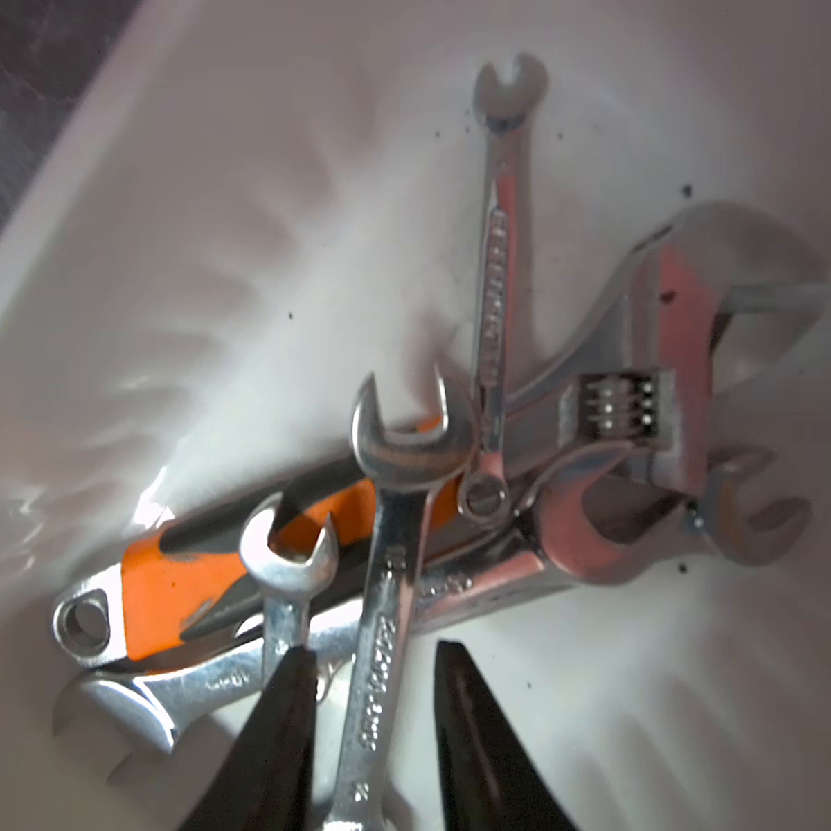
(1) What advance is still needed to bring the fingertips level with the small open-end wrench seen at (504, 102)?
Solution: 66 millimeters
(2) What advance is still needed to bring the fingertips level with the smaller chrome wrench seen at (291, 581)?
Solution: 22 millimeters
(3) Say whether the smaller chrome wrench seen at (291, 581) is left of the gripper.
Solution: yes
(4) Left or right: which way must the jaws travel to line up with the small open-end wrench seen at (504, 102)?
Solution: right
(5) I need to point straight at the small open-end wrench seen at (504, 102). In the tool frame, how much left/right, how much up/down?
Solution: 31 millimeters right, 100 millimeters up
